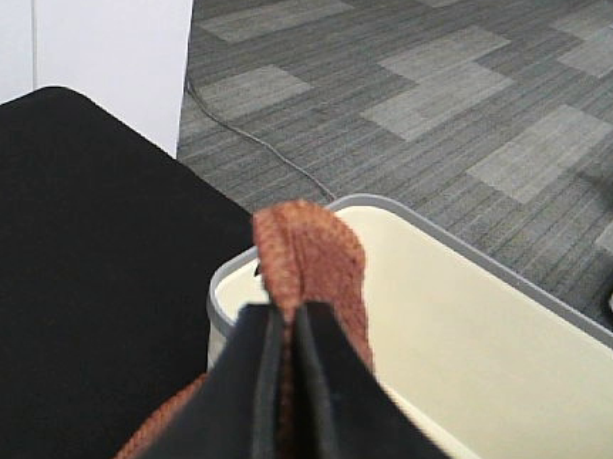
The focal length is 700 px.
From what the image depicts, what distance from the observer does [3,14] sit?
41.26 inches

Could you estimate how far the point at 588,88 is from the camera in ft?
10.819

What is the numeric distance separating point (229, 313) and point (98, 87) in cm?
86.7

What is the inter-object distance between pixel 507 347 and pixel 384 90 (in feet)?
7.789

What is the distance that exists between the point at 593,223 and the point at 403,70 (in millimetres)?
1131

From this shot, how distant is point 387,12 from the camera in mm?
3679

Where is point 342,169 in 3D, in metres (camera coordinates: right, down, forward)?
(0.123, -0.206, 2.416)

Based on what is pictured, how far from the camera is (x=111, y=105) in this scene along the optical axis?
53.43 inches

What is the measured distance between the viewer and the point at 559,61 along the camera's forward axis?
350.8cm

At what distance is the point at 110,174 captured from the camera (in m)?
0.999

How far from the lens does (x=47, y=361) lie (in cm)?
73.2

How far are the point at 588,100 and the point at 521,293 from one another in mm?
2837

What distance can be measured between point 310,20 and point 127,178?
2.619m

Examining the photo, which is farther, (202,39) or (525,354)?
(202,39)

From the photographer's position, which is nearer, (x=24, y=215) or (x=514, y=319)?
(x=514, y=319)

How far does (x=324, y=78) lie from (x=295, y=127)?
1.491 ft

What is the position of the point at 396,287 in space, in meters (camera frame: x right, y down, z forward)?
(0.092, 0.059, 0.734)

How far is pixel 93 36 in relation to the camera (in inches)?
48.15

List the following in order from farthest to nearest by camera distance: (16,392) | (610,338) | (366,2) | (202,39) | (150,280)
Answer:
(366,2), (202,39), (150,280), (16,392), (610,338)

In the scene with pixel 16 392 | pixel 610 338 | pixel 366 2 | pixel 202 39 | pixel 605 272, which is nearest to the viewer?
pixel 610 338

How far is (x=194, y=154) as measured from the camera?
2.339m

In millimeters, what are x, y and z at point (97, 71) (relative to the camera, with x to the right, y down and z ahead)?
(-390, -294, 1279)

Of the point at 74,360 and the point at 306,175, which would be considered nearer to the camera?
the point at 74,360
